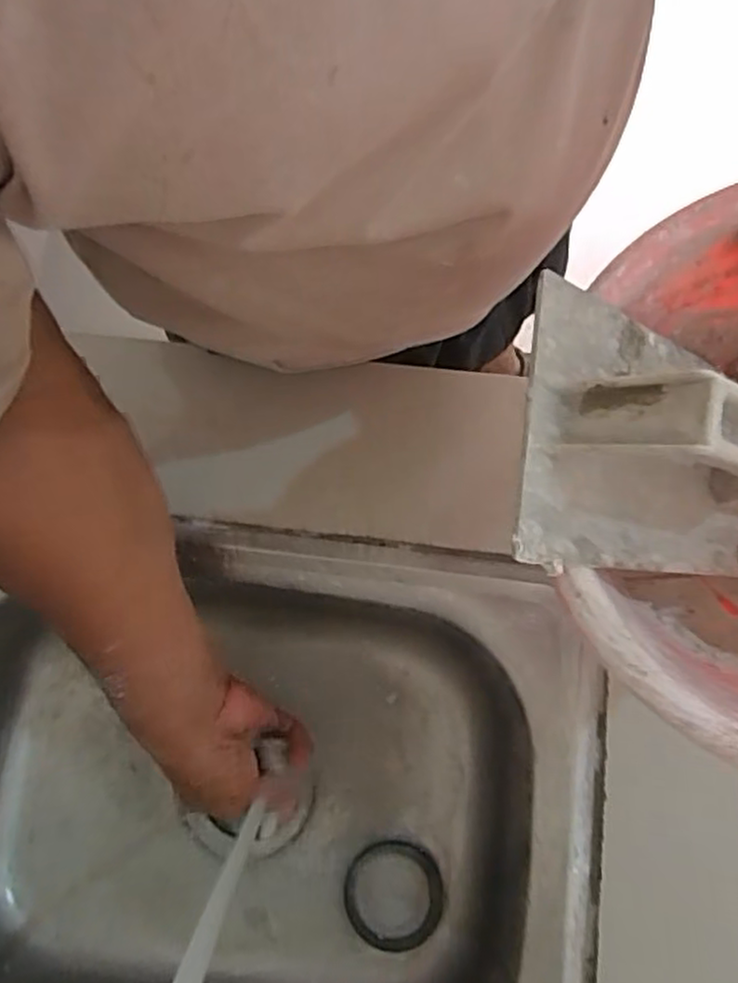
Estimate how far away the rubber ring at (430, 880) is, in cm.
56.4
